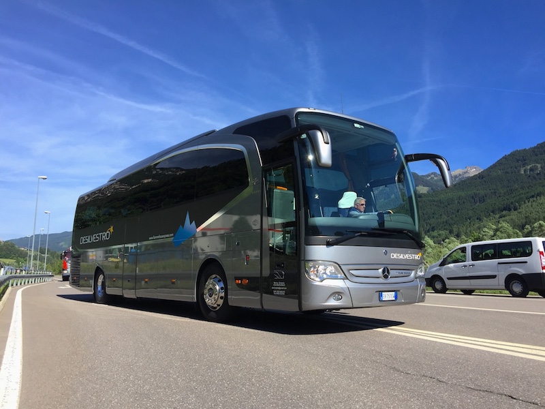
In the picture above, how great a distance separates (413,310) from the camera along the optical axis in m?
9.91

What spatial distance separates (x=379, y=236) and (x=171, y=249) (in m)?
4.84

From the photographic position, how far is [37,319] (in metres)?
9.52

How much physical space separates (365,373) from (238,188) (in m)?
4.30

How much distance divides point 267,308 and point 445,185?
3.97 metres

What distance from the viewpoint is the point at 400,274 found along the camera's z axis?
7000mm

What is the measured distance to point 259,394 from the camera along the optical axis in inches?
145

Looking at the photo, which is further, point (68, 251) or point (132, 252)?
point (68, 251)

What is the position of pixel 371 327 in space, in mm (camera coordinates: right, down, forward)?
(1566, 1942, 7191)

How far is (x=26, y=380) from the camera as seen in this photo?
4430 mm

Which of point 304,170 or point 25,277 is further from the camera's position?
point 25,277

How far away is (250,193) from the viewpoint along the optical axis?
296 inches

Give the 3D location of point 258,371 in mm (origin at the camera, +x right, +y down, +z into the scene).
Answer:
(-135, 1617, 4402)

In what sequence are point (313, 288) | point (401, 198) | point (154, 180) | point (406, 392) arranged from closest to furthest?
point (406, 392)
point (313, 288)
point (401, 198)
point (154, 180)

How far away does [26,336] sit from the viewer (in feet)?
23.6

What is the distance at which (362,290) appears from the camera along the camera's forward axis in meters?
6.46

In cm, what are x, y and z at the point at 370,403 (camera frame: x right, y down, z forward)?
(72, 147, 336)

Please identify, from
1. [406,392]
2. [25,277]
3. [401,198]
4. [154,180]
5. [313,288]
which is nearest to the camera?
[406,392]

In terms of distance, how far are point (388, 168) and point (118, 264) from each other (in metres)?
8.28

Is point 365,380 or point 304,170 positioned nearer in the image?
point 365,380

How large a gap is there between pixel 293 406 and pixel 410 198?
4.94 meters

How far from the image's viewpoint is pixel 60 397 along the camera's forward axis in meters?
3.80

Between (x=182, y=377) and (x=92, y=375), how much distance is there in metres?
0.95
